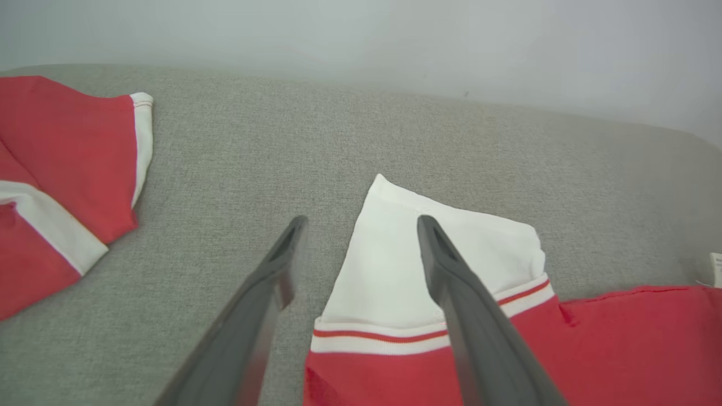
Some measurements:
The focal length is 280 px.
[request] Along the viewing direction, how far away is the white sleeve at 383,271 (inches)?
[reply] 7.0 in.
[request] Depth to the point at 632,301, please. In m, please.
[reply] 0.196 m.
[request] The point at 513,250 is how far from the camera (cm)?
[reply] 20.1 cm.
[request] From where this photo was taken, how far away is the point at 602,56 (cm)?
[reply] 43.4 cm.
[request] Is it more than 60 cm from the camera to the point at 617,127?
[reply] No.
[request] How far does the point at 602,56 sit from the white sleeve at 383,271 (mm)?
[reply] 536 mm.
